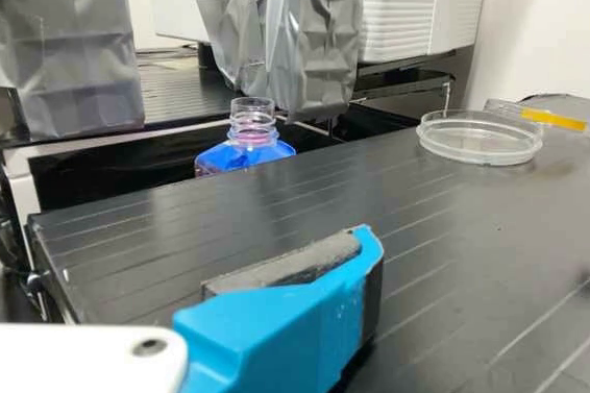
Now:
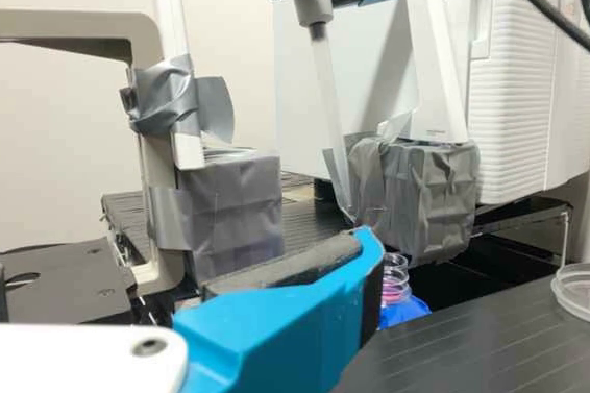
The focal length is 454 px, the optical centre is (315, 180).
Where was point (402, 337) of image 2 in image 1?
[261, 173]
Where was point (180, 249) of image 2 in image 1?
[0, 86]
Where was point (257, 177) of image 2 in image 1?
[97, 4]
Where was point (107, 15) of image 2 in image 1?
out of view
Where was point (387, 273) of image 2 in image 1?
[254, 118]
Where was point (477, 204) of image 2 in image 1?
[360, 63]
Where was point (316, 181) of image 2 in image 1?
[200, 48]
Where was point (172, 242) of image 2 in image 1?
out of view
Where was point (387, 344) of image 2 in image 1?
[242, 178]
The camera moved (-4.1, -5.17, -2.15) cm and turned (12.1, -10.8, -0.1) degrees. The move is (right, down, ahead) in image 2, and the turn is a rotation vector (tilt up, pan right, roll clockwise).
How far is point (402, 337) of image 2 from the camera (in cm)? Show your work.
In image 1: (261, 173)
Lens distortion: small
Corrected for the turn = (261, 173) rotated by (-12.1, 10.8, 0.1) degrees = (347, 270)
Shift in y = 270 - 337 = -67 px
Pixels from centre = 270 - 180 = 90 px
Depth = (focal length × move down - pixels from centre × move ahead) / shift = (454 × (-5.17) - 90 × (-2.15)) / (-67) = (-2347.18 - (-193.5)) / (-67) = -2153.68 / (-67) = 32.1 cm
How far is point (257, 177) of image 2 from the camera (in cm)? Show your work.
In image 1: (97, 4)
Lens distortion: small
Corrected for the turn = (97, 4) rotated by (-12.1, 10.8, 0.1) degrees = (204, 115)
Shift in y = 115 - 177 = -62 px
Pixels from centre = 115 - 180 = -65 px
Depth = (focal length × move down - pixels from centre × move ahead) / shift = (454 × (-5.17) - (-65) × (-2.15)) / (-62) = (-2347.18 - 139.75) / (-62) = -2486.93 / (-62) = 40.1 cm
